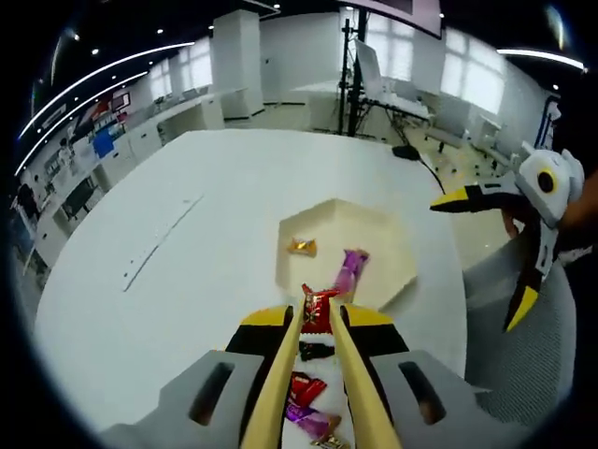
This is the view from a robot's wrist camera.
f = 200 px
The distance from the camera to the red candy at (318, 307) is 12.7 cm.
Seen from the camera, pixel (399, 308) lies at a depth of 23.9 cm.
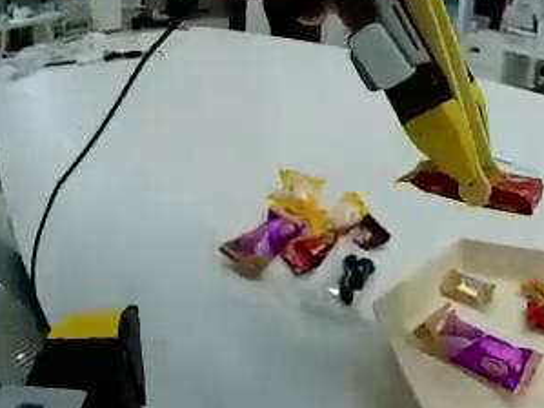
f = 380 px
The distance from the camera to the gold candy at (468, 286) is 27.3 cm.
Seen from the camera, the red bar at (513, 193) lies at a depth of 17.9 cm.
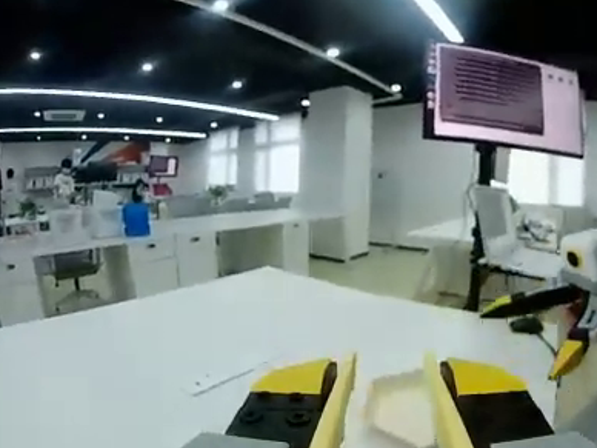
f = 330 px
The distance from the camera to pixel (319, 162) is 471.8 cm.
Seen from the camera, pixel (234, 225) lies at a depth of 304.0 cm.
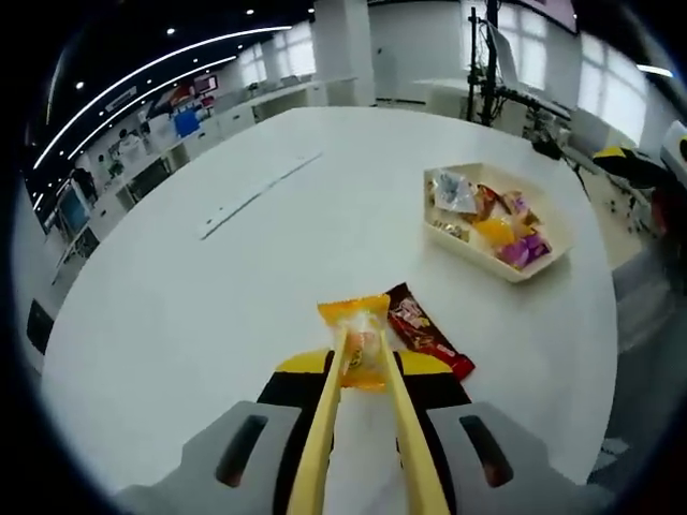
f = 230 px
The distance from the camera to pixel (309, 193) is 33.7 cm.
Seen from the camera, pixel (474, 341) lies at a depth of 16.4 cm.
